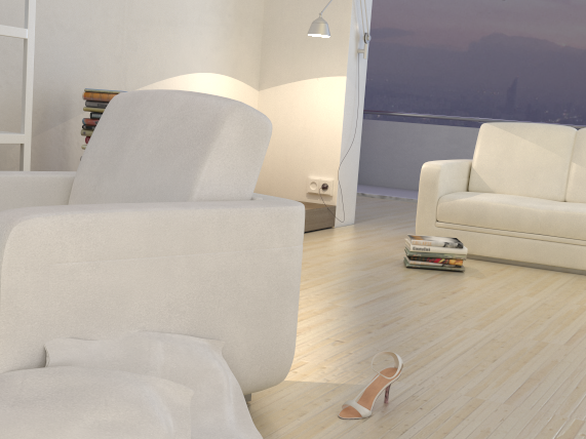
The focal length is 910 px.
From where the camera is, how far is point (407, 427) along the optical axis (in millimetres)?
2456

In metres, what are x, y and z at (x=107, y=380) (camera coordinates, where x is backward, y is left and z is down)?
(-1.90, 0.39, 0.34)

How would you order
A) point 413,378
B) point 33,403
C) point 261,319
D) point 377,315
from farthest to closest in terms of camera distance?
point 377,315 → point 413,378 → point 261,319 → point 33,403

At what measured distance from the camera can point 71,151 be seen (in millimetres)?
5074

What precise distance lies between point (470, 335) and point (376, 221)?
12.1 ft

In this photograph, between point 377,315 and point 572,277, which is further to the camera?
point 572,277

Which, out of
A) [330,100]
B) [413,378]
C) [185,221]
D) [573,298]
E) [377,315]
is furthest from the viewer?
[330,100]

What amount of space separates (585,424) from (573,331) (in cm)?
123

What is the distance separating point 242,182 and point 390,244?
3.58m

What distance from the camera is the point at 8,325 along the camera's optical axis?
1912 millimetres

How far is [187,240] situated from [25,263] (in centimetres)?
41

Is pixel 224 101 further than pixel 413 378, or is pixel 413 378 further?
pixel 413 378

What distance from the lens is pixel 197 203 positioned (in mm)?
2276

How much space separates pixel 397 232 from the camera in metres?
6.60

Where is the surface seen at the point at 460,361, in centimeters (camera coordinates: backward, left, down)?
(-317, -59, 50)

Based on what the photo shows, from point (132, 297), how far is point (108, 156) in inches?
28.0

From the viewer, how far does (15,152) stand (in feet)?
15.4

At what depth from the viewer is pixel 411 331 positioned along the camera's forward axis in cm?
356

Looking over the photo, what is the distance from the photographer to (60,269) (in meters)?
1.97

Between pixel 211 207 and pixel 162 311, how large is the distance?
281 mm

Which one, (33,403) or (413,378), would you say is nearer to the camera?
(33,403)

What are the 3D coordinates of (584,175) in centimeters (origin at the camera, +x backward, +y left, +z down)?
(-574, -185, -28)

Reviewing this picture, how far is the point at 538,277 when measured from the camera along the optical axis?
16.6 feet
